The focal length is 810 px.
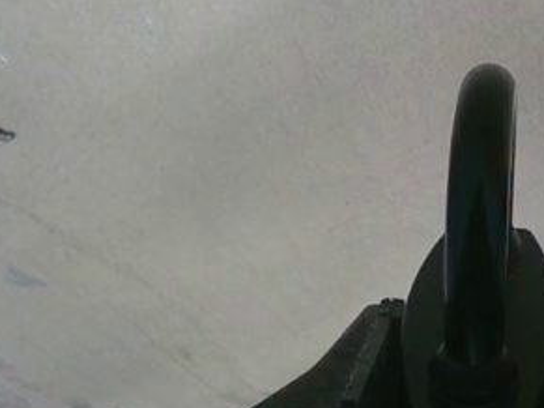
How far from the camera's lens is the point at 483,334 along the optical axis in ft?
0.358

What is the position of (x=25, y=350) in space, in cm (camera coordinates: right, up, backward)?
(-12.3, -7.6, -47.6)

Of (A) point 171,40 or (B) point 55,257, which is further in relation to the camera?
(B) point 55,257

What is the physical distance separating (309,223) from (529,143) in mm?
99

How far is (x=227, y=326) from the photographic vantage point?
41.1cm

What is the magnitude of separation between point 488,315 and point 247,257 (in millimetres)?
250

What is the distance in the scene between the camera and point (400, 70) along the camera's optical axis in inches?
9.74

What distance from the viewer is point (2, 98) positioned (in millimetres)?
305

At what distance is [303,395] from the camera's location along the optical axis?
0.320 ft

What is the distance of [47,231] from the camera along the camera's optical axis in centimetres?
37.1

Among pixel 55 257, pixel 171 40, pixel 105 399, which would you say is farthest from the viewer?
pixel 105 399

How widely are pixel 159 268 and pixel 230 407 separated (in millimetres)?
144

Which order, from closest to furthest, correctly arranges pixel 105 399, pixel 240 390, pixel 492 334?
pixel 492 334, pixel 240 390, pixel 105 399

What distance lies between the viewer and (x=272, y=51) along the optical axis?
0.255 meters

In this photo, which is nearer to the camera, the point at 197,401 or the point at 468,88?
the point at 468,88

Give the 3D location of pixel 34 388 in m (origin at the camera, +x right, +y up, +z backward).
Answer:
(-0.129, -0.104, -0.518)

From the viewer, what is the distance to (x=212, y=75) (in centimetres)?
27.1

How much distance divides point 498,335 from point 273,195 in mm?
209

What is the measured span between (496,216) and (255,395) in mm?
381

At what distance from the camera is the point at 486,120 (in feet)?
0.351

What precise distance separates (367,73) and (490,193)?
0.500 feet

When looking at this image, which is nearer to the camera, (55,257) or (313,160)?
(313,160)

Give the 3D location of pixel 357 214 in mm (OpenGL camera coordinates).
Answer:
(33, -4, -313)
